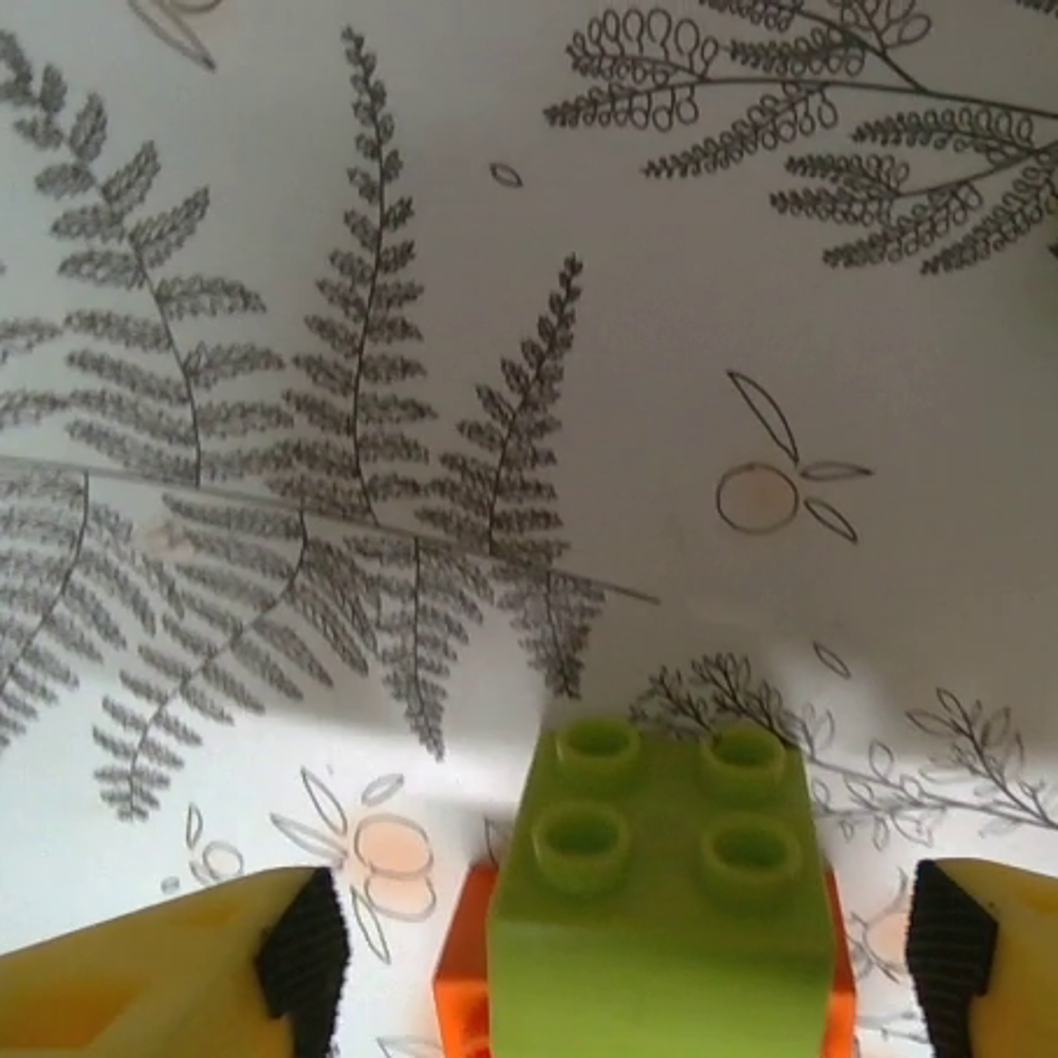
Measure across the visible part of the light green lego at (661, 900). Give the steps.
Physical size ≈ 3.1 cm
Edge pixels: (497, 887), (834, 914)
Apparent size = √((834 - 497)² + (914 - 887)²) = 338 px
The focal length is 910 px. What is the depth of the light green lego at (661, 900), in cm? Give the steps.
Depth = focal length · physical size / apparent size = 910 · 3.1 / 338 = 8.3 cm
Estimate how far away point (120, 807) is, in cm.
12.1
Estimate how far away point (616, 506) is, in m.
0.098
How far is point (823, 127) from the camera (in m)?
0.082
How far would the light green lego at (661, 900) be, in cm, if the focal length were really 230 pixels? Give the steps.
Depth = focal length · physical size / apparent size = 230 · 3.1 / 338 = 2.1 cm
